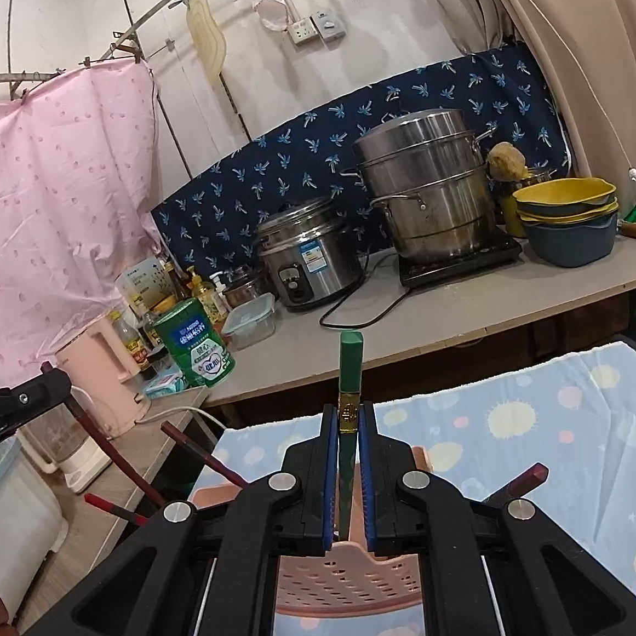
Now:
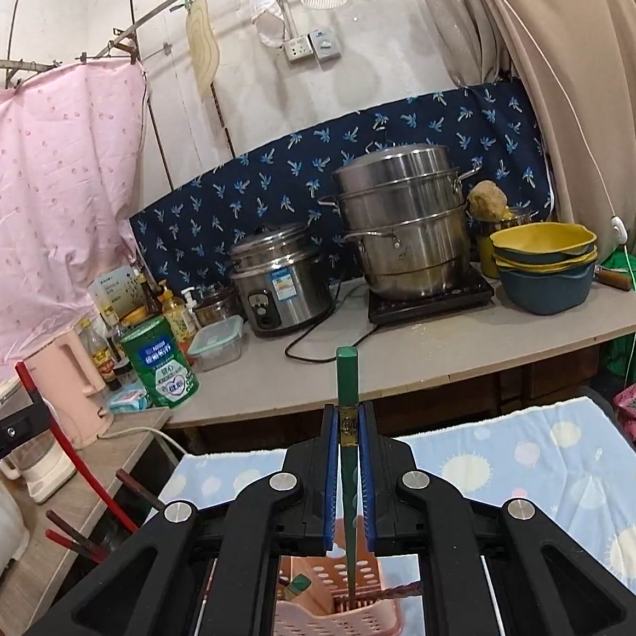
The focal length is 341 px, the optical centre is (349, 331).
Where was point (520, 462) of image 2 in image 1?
[564, 405]
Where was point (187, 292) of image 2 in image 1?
[215, 276]
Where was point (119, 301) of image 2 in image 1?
[148, 291]
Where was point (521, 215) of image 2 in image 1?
[540, 173]
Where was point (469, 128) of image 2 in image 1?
[481, 93]
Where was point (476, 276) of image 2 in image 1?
[502, 235]
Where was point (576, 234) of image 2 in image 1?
[595, 186]
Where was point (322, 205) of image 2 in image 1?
[345, 176]
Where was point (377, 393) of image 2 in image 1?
[415, 351]
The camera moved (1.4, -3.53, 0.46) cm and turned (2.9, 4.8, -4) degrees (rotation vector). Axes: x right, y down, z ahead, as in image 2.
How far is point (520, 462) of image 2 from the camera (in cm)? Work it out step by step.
Same point in image 1: (564, 405)
Lens distortion: too large to triangulate
Depth ≈ 35.8 cm
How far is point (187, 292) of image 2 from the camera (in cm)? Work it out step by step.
Same point in image 1: (215, 276)
Lens distortion: too large to triangulate
Depth ≈ 109.5 cm
